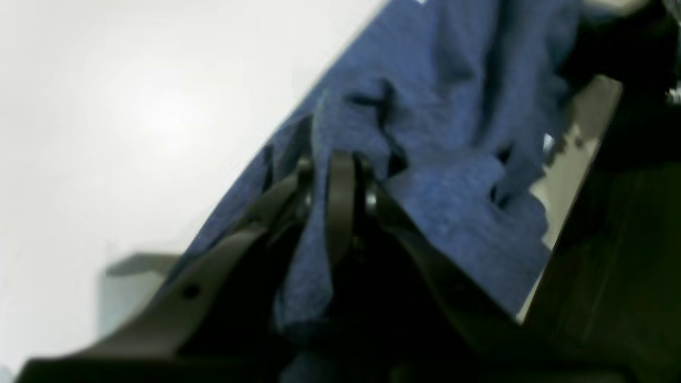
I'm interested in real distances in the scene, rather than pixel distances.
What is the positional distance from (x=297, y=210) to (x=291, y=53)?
0.112m

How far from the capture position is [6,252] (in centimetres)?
11.4

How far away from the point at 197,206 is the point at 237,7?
10.1cm

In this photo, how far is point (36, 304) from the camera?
117 millimetres

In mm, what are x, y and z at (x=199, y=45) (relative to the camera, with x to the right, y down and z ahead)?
(-66, -69, 147)

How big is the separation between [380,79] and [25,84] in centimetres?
14.8

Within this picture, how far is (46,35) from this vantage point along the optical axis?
120 mm

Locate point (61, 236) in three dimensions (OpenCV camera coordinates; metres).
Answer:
(-0.110, 0.018, 0.122)

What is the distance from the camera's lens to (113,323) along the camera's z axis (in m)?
0.129

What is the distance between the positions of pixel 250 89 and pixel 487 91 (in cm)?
13.9

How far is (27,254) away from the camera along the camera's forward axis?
0.383 feet

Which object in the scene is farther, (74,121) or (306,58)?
(306,58)

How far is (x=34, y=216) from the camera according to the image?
0.118 metres

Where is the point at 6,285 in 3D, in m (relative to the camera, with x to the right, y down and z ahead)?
(-0.124, 0.035, 0.114)

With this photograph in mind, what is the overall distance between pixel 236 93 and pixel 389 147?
81 mm

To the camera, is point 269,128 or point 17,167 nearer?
point 17,167

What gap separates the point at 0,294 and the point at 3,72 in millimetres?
83

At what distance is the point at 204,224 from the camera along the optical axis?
0.146 m

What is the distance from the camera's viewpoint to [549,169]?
0.278 m

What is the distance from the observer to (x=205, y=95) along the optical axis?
0.148 metres

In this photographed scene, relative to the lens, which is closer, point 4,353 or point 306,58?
point 4,353
